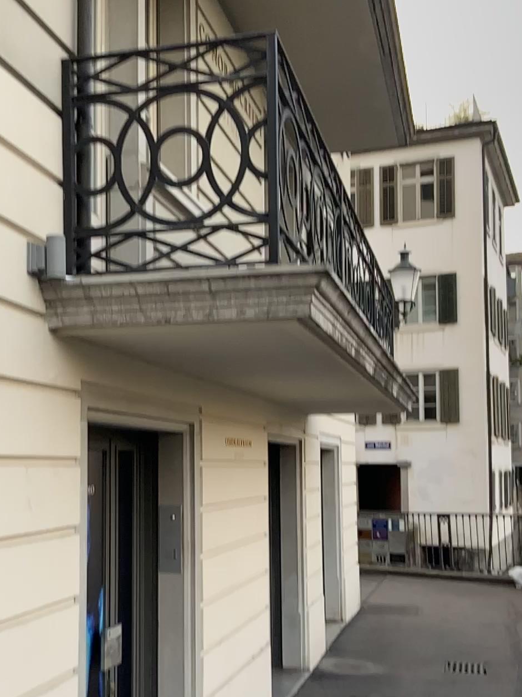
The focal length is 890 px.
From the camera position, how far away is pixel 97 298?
126 inches

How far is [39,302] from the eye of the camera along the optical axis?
10.7 ft

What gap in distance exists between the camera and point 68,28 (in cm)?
359

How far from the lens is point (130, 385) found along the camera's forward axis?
4.21 metres

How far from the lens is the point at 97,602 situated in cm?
463

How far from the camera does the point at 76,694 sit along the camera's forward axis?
10.8ft

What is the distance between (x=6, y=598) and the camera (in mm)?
2916

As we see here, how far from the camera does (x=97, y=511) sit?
185 inches

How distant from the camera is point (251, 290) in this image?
10.3 ft
